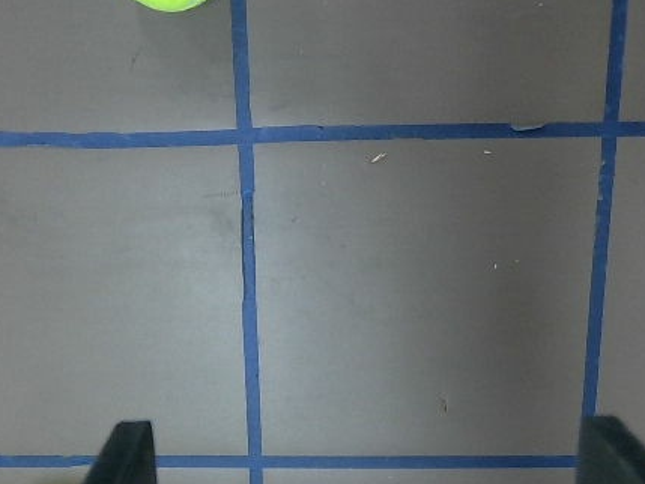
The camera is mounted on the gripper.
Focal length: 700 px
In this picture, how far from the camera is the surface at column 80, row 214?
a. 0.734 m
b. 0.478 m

b.

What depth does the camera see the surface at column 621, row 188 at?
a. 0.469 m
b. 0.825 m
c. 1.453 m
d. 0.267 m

a.

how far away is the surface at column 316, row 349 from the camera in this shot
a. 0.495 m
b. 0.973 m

a.

